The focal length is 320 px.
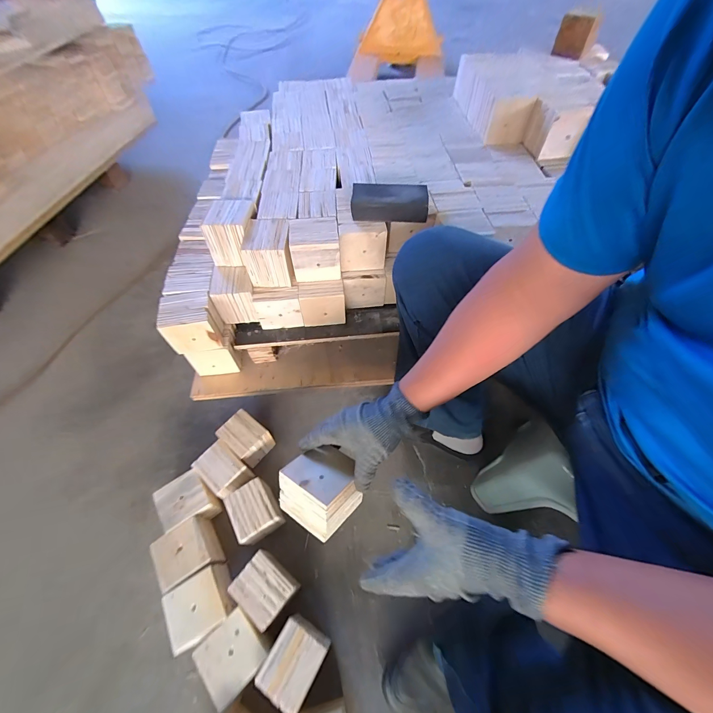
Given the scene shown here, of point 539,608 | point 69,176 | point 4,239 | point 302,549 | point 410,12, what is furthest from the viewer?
point 410,12

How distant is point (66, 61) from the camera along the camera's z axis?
3.145 feet

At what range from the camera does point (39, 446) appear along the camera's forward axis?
0.866 m

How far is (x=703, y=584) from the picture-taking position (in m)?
0.246

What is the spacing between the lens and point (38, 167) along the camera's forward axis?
3.449ft

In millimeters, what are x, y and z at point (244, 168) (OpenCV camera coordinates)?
(-255, -430, 730)

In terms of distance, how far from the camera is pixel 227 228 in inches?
23.65

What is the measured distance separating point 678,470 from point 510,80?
2.944ft

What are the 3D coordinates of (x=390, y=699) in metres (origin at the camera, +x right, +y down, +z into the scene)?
(0.056, 0.564, 0.525)

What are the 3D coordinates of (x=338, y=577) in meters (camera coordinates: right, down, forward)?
(-0.036, 0.448, 0.647)

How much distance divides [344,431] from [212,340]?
1.182ft

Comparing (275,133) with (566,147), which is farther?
(275,133)

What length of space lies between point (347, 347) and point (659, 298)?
0.568 m

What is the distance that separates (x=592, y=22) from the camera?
794 millimetres

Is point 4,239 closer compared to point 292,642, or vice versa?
point 292,642

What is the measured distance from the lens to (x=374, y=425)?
0.435 metres

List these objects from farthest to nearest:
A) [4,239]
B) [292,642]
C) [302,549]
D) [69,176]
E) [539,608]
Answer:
[69,176]
[4,239]
[302,549]
[292,642]
[539,608]

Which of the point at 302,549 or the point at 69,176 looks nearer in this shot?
the point at 302,549

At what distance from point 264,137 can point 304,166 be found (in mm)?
191

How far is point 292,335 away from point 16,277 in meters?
1.051

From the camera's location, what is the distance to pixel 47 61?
2.936 ft

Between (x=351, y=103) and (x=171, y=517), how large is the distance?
1.165 m

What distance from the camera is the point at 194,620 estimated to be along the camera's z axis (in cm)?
55.6
